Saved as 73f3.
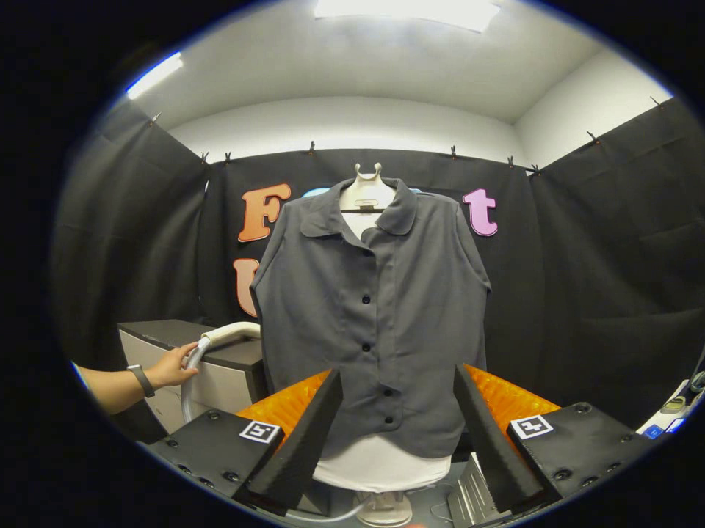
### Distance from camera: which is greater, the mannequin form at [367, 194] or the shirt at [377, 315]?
The mannequin form

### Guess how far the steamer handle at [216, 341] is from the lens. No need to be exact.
49 cm

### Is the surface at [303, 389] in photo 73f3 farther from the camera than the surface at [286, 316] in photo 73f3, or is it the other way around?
The surface at [286, 316] in photo 73f3

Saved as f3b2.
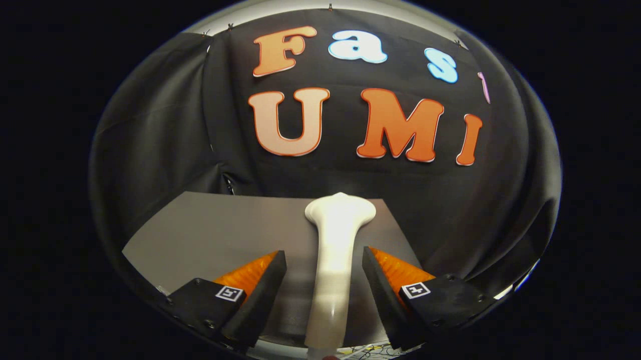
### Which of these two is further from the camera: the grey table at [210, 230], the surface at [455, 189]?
The surface at [455, 189]

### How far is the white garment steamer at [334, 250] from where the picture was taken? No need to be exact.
17 cm

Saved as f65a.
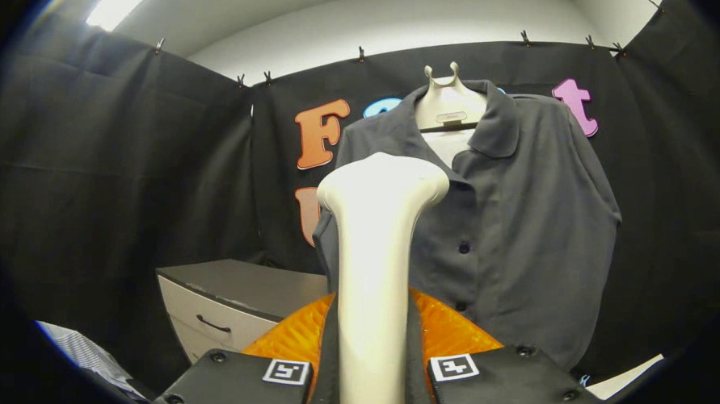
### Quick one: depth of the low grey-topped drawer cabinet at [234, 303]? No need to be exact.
46 cm

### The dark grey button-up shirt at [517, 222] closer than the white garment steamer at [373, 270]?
No

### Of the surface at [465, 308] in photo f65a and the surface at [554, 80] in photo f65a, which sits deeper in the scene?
The surface at [554, 80] in photo f65a

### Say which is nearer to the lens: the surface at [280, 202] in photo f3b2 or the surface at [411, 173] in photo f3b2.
The surface at [280, 202] in photo f3b2

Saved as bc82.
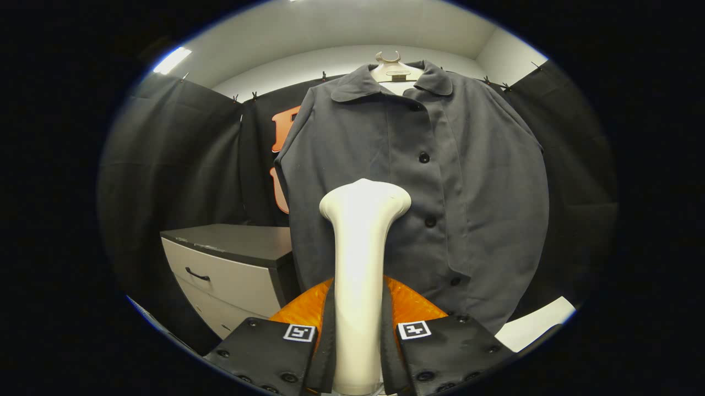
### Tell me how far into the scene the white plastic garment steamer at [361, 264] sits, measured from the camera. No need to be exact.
12 cm

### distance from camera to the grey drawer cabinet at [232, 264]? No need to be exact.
25 cm

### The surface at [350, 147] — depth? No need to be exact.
26 cm

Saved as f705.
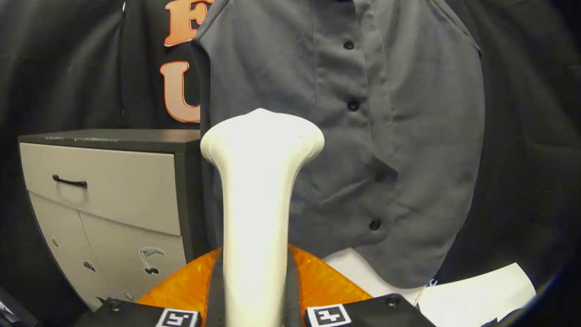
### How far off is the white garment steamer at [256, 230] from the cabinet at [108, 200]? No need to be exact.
36 cm

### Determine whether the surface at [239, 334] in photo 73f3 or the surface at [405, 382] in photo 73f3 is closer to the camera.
The surface at [405, 382] in photo 73f3

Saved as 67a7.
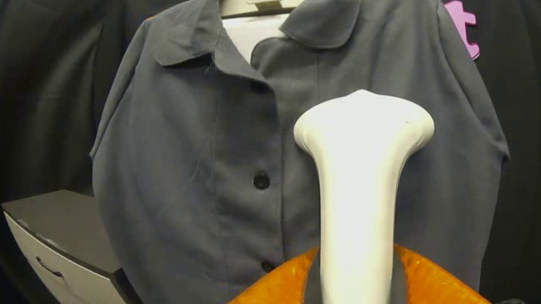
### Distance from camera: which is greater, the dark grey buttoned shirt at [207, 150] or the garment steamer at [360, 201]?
The dark grey buttoned shirt

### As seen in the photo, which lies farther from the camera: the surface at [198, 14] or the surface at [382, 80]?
The surface at [198, 14]

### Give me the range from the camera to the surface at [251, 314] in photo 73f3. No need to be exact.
110 cm

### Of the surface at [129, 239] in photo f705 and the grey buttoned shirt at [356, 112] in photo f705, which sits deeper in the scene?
The surface at [129, 239] in photo f705

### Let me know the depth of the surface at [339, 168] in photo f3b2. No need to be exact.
67 cm

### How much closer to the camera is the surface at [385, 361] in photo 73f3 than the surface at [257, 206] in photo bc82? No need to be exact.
65 cm

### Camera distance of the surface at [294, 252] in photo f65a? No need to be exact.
124 cm

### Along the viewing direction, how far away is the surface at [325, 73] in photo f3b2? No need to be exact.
49 cm

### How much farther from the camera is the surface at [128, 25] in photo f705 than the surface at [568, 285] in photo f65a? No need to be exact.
60 cm

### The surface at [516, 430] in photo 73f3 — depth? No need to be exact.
5 cm

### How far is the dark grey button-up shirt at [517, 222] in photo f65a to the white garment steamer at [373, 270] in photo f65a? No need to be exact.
28 cm

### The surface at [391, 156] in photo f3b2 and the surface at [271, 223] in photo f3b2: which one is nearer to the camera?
The surface at [271, 223] in photo f3b2

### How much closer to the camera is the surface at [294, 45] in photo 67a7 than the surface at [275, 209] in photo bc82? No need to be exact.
79 cm

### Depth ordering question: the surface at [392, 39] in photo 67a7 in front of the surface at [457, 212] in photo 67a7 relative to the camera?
No

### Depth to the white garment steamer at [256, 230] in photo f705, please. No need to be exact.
12 cm

